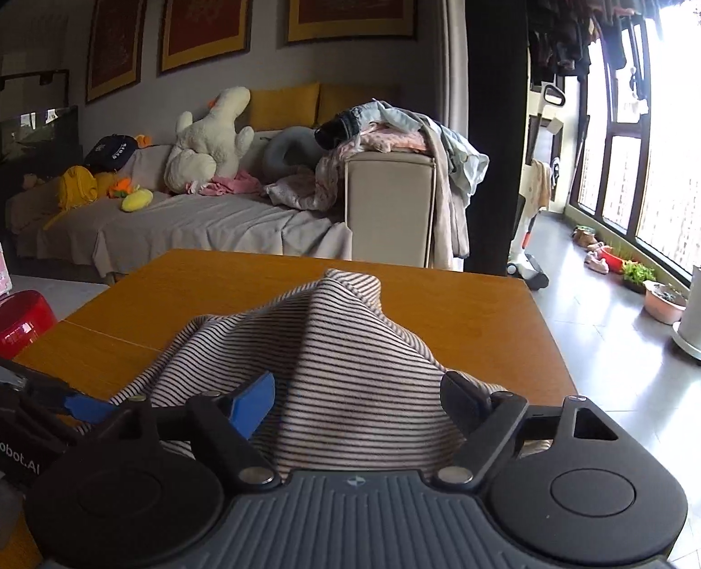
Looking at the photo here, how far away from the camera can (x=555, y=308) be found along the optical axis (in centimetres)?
146.3

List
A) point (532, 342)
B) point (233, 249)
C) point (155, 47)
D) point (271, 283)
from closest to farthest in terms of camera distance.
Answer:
point (532, 342)
point (271, 283)
point (233, 249)
point (155, 47)

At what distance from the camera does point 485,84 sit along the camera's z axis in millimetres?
1073

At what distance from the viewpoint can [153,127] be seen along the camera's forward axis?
1771 mm

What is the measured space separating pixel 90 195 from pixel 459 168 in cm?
194.9

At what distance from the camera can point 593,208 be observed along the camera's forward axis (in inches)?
113.73

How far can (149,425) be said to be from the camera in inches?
2.69

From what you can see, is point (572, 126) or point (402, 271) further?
point (572, 126)

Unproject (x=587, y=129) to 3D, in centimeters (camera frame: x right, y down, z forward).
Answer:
(272.0, -183.6, 287.1)

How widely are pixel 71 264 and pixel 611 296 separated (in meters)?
3.02

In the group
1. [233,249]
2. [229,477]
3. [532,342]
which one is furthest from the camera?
[233,249]

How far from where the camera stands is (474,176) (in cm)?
107.3

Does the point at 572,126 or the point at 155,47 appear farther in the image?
the point at 572,126

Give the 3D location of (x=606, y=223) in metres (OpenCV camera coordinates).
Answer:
(2.467, -0.617, 2.523)

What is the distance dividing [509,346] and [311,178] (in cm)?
107.7

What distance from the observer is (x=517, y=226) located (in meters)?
1.56

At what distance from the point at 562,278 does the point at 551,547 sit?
220.9cm

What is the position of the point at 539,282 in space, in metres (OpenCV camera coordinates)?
(1.027, -0.020, 1.627)

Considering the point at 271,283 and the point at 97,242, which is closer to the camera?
the point at 271,283

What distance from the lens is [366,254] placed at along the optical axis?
3.112ft

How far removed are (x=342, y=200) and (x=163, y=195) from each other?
1139 mm

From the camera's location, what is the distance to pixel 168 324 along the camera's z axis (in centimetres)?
33.0

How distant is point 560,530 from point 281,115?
5.838 feet
